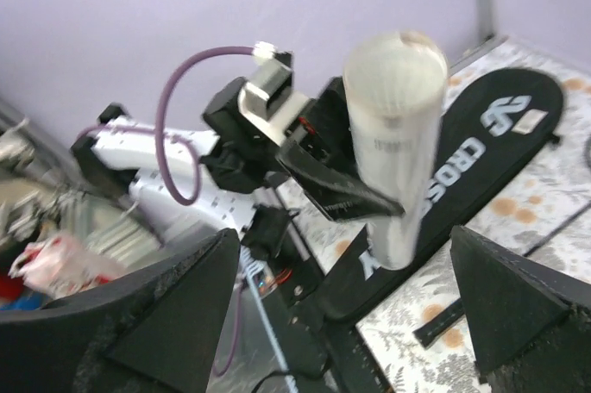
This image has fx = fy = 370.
**Question:** How much lateral travel brings the tool tip in line with the white tube at (394,76) in cm? Roughly is fine. Don't use digits.
**Answer:** Right by three centimetres

**Question:** After a 20 centimetres push forward along its pointing axis, is the end effector still shy of the white tube at (394,76)?
**Answer:** Nope

